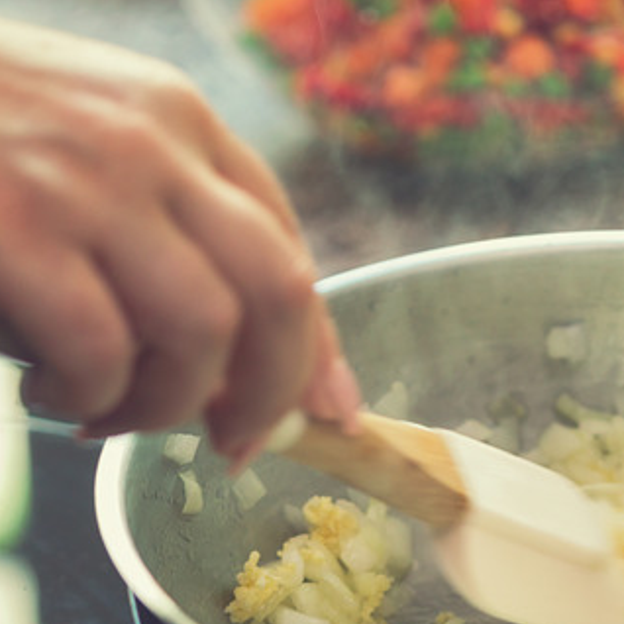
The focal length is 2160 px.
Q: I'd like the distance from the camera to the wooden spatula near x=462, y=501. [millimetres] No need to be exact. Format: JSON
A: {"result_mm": 548}
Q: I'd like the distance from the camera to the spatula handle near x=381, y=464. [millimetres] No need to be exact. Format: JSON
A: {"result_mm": 525}
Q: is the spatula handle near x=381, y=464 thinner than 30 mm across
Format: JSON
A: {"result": true}
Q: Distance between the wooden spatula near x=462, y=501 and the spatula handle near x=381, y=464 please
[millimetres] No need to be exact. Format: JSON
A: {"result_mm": 32}
